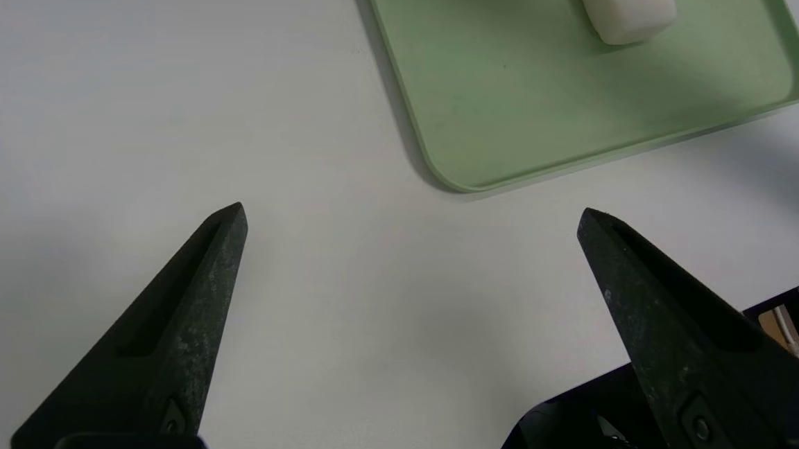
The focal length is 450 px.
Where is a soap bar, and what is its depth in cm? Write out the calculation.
Location: (623, 10)
Edges: (587, 13), (676, 13)
Size in the image = 676 - 587 = 89 px
True size: about 6.7 cm
Distance = focal length * true size / size in the image = 450 * 6.7 / 89 = 33.9 cm
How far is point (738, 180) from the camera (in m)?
0.361
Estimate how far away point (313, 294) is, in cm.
26.8
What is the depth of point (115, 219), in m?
0.250
